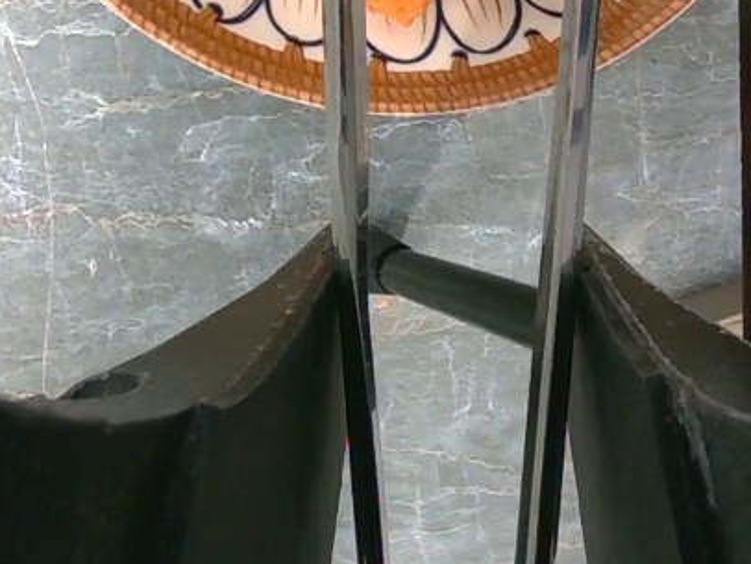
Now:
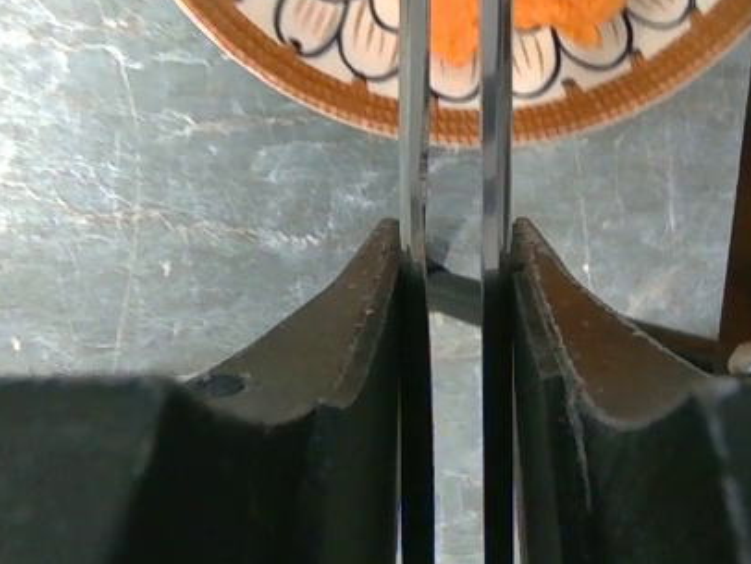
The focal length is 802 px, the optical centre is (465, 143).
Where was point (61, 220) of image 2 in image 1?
out of view
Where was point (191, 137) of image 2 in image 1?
[105, 120]
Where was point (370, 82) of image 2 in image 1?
[307, 47]
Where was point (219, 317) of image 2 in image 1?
[157, 314]
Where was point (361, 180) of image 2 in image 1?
[305, 153]
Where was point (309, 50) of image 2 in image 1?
[232, 15]
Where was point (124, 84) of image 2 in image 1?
[18, 64]
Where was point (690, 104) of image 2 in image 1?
[661, 45]
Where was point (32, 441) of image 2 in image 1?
on the gripper
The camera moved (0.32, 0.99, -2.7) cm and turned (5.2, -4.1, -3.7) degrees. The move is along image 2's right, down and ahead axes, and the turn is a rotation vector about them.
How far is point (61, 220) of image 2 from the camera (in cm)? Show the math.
Match in image 1: out of view, so can't triangulate
Depth by eye ~ 25.9 cm
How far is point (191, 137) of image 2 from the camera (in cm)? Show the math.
Match in image 1: (105, 120)
Lens distortion: small
With the camera's turn undone = (105, 120) rotated by (-5.2, 4.1, 3.7) degrees = (172, 172)
Parallax in y = 172 - 137 = 35 px
Pixels from centre = 172 - 143 = 29 px
Depth = (focal length * move down - pixels from centre * move ahead) / parallax = (802 * 0.99 - 29 * (-2.7)) / 35 = (793.98 - (-78.3)) / 35 = 872.28 / 35 = 24.9 cm
